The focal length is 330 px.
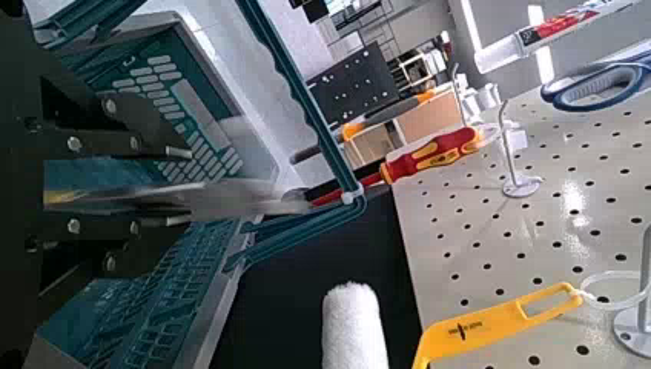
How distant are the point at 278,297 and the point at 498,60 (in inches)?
16.65

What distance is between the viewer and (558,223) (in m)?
0.29

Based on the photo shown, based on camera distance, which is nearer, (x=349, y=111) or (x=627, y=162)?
(x=627, y=162)

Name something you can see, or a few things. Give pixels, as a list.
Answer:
- pliers (292, 197)

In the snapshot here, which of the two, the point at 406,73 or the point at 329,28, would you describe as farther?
the point at 406,73

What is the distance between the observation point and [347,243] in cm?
44.9

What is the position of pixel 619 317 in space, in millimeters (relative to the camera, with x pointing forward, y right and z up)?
(212, 188, -84)

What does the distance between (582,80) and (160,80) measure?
41.0 centimetres

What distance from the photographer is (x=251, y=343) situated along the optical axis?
0.38 meters

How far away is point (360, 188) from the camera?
250mm

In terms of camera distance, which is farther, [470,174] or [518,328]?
[470,174]

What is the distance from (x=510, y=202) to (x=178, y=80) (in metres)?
0.37

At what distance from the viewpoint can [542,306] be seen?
242mm

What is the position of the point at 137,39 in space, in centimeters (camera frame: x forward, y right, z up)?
(30.5, -17.5, 13.7)

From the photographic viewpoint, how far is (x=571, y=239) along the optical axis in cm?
27.3

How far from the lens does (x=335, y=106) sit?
4553 millimetres

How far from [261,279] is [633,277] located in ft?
1.31

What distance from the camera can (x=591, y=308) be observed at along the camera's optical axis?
0.23 metres
